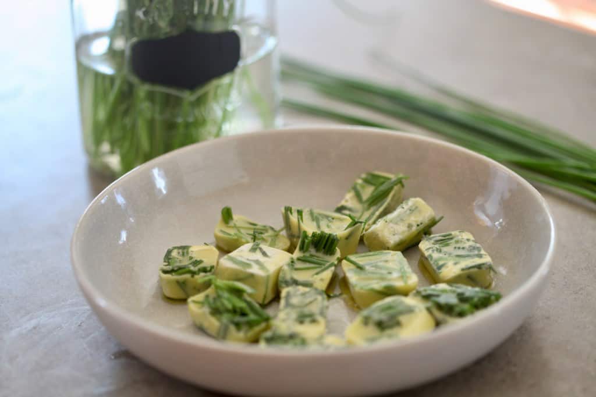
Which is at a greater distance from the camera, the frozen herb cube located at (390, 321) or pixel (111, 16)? pixel (111, 16)
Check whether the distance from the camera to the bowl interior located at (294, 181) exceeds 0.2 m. Yes.
